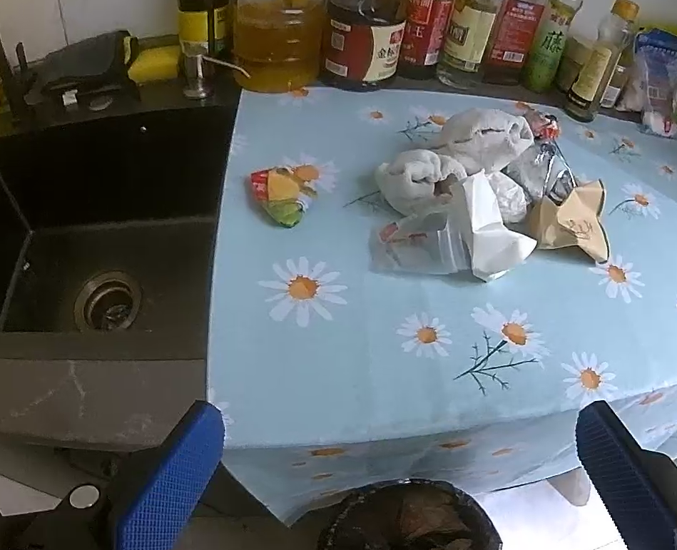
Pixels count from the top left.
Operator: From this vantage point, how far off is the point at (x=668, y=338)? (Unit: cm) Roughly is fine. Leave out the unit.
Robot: 33
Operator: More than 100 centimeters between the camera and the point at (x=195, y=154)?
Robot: no
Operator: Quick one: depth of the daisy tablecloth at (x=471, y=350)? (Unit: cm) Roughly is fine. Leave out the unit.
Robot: 32
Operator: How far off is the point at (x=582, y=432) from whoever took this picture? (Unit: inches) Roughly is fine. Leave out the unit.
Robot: 4
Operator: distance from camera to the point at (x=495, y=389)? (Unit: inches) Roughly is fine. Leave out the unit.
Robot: 12
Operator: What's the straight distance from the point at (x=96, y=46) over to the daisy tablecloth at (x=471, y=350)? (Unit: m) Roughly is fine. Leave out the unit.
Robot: 0.60
